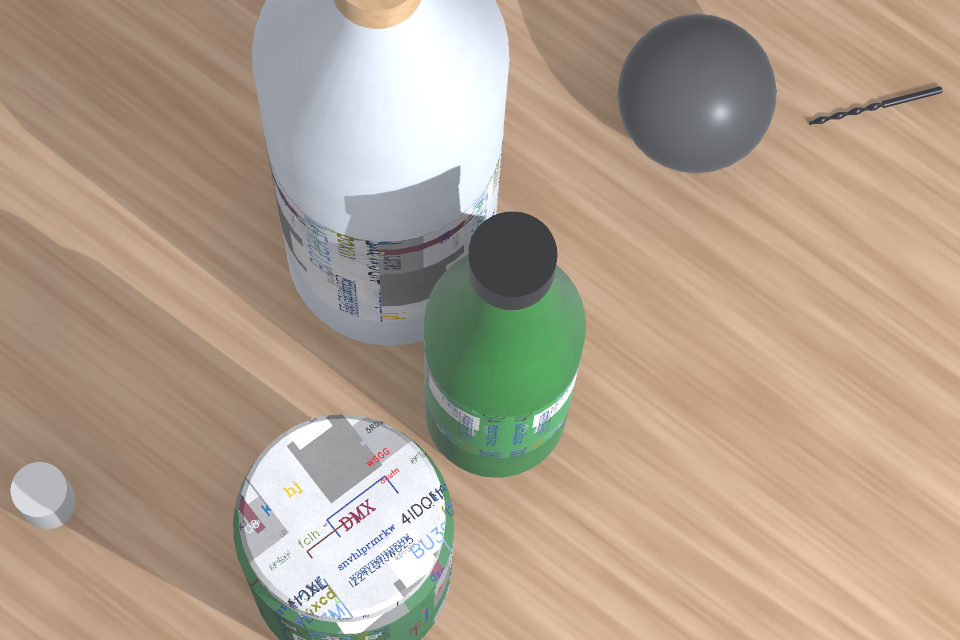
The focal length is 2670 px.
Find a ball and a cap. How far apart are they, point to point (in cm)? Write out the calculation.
Ball: at (696, 93), depth ≈ 108.7 cm
Cap: at (43, 495), depth ≈ 107.7 cm
Difference in the image plane ≈ 31.1 cm
Depth difference = 108.7 - 107.7 = 1.0 cm
Distance = sqrt(difference in the image plane^2 + depth difference^2) = sqrt(31.1^2 + 1.0^2) = 31.1 cm
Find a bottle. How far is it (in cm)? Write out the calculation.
Location: (502, 349)
Edges: (424, 344), (583, 344)
Span in pixels = 583 - 424 = 159 px
Physical span ≈ 5.8 cm
Distance = focal length * physical span / span in pixels = 2670 * 5.8 / 159 = 97.4 cm
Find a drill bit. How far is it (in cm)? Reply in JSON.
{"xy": [879, 105], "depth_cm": 115.3}
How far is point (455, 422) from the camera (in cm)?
103.5
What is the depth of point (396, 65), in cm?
86.4
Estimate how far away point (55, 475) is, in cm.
107.9
